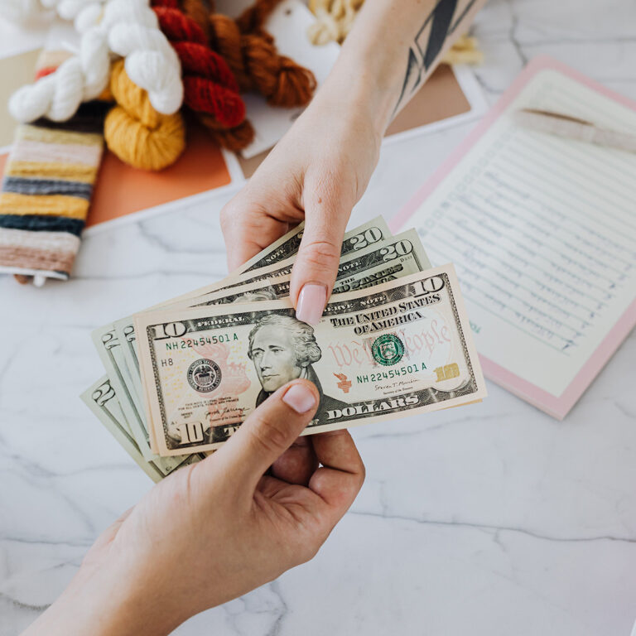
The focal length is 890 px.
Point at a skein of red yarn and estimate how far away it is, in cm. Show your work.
Pixel: (202, 69)
Edge pixels: (165, 7), (234, 125)
Apparent span = √((234 - 165)² + (125 - 7)²) = 137 px
Physical span ≈ 8.0 cm
Distance = focal length · physical span / apparent span = 890 · 8.0 / 137 = 52.0 cm
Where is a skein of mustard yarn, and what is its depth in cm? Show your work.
Pixel: (141, 127)
Edge pixels: (111, 71), (166, 166)
Apparent span = √((166 - 111)² + (166 - 71)²) = 110 px
Physical span ≈ 6.5 cm
Distance = focal length · physical span / apparent span = 890 · 6.5 / 110 = 52.6 cm
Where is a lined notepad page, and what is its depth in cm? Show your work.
Pixel: (540, 233)
Edge pixels: (532, 383), (550, 69)
Apparent span = √((550 - 532)² + (383 - 69)²) = 315 px
Physical span ≈ 18.5 cm
Distance = focal length · physical span / apparent span = 890 · 18.5 / 315 = 52.3 cm
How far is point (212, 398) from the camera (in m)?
0.450
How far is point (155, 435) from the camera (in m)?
0.445
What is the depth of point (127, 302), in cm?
52.4
